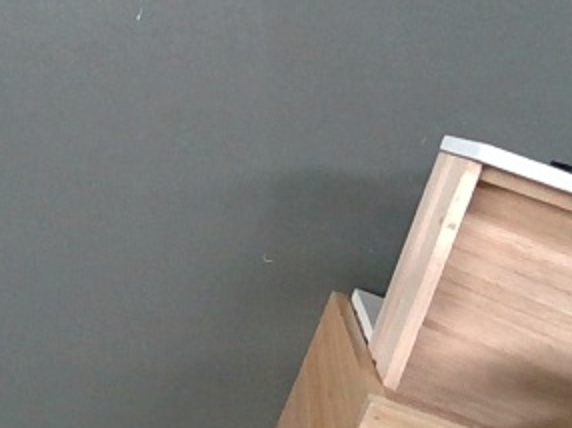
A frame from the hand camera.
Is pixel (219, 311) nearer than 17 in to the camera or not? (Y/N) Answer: N.
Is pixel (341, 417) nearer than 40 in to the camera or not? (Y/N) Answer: Y.
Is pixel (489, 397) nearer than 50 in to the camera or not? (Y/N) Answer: Y.
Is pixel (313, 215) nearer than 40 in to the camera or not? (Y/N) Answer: Y.
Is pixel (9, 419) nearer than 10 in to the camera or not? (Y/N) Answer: N.
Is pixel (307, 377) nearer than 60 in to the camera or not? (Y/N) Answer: Y.
